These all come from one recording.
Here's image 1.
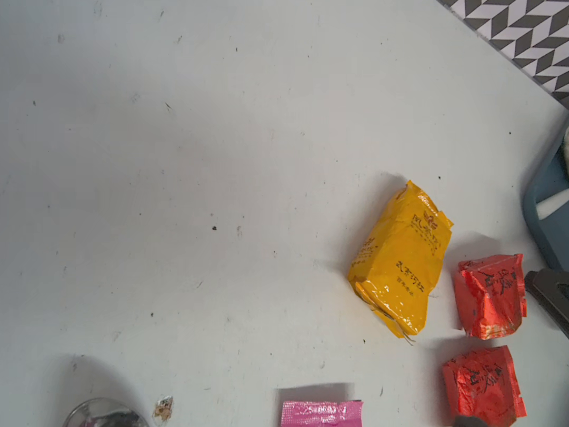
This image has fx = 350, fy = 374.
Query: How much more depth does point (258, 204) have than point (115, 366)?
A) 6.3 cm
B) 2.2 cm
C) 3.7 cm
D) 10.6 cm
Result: A
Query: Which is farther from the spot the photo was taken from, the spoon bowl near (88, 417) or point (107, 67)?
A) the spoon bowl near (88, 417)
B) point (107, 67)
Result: B
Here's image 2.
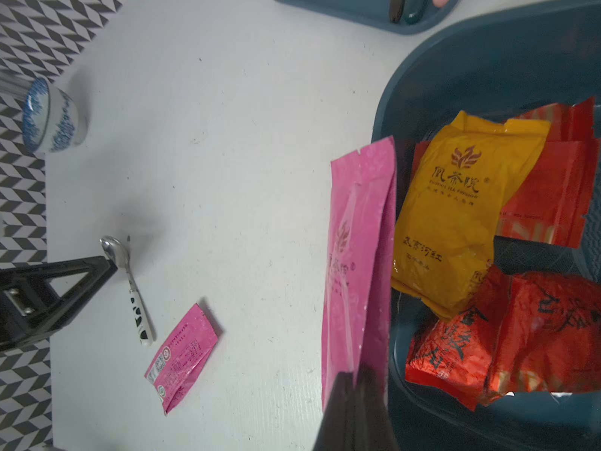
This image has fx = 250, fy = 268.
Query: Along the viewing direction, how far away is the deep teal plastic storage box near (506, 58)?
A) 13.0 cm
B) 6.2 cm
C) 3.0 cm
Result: A
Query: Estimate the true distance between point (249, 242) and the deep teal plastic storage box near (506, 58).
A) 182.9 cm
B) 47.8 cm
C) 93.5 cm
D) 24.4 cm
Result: D
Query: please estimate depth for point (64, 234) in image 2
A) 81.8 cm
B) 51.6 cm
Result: B
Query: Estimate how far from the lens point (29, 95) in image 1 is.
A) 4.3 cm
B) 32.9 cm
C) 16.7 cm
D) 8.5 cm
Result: C
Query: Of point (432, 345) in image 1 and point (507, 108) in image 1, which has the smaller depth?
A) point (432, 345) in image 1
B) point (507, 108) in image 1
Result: A
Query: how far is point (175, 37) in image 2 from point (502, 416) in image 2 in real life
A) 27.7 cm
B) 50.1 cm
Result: B
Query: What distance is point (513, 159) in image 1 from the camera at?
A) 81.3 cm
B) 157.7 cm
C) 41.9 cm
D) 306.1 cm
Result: C
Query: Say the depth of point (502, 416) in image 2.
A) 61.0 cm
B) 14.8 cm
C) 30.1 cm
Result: B
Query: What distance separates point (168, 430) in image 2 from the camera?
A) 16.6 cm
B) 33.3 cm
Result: B
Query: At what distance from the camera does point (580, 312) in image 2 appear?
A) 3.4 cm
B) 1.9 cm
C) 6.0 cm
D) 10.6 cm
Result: D
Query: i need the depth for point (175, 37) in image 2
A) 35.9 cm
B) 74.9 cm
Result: A
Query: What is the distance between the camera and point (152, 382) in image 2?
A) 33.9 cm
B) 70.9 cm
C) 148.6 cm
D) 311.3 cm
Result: A
